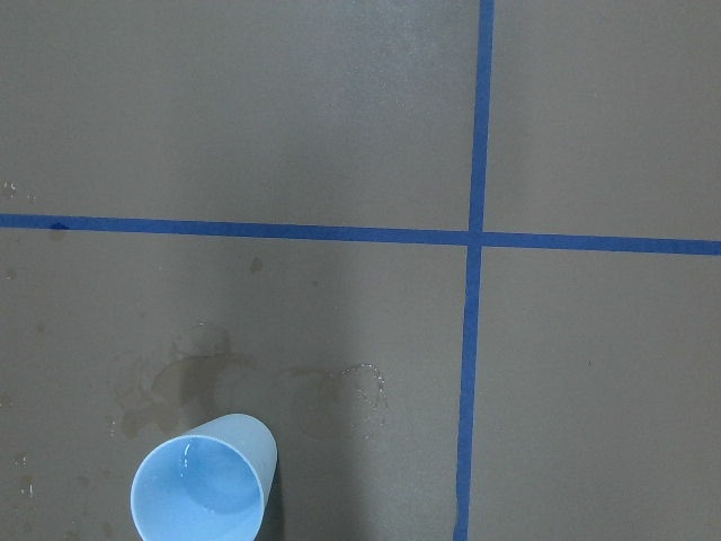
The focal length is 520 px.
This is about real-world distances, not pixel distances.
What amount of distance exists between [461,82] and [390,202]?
0.10 m

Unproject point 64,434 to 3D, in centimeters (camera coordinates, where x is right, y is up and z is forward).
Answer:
(-22.1, -12.4, 38.6)

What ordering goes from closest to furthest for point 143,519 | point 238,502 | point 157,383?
point 143,519, point 238,502, point 157,383

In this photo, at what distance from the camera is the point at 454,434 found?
37.0 cm

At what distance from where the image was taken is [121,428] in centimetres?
38.4

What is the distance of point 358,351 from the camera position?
0.37 meters

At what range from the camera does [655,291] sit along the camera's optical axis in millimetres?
361

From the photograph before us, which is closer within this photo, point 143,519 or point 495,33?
point 143,519

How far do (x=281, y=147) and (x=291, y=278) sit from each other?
95 mm

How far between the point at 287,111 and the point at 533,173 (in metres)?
0.18

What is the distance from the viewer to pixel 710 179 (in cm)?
35.8

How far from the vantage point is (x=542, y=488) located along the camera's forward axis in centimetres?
36.6

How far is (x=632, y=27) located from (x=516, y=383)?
261mm

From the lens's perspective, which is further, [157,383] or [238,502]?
[157,383]

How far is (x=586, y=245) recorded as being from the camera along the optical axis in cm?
36.3

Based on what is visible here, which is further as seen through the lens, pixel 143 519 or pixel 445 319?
pixel 445 319

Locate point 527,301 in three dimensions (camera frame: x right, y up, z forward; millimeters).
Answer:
(117, -23, 366)

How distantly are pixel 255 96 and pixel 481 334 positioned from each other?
0.24 meters

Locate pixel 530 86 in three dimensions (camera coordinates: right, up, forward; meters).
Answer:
(0.119, 0.128, 0.364)

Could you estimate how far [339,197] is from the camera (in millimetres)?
373

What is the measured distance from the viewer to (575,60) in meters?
0.36

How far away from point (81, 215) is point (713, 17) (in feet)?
1.54

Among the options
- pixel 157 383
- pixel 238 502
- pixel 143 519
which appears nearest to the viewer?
pixel 143 519
